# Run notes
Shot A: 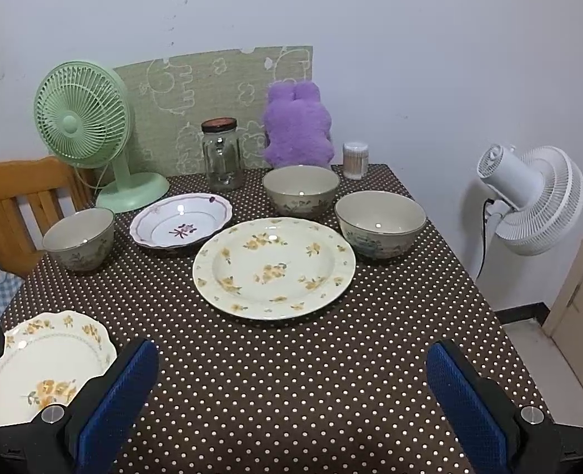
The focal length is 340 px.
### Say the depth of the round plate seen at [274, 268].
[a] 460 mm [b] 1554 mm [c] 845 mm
a

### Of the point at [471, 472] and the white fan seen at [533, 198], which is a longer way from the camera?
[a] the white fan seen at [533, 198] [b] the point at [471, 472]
a

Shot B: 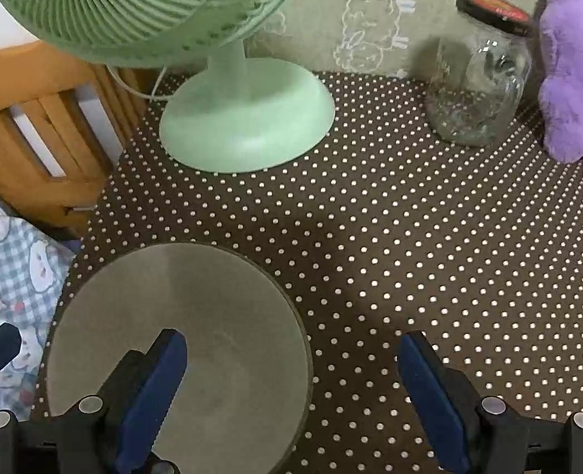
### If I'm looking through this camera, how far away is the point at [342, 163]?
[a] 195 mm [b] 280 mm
b

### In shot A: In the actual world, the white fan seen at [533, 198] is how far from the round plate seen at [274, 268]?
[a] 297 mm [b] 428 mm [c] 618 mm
c

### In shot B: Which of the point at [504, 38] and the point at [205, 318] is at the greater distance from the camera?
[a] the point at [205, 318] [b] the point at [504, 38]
b

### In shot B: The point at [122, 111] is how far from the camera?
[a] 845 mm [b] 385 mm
b

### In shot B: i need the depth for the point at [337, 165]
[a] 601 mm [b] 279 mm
b

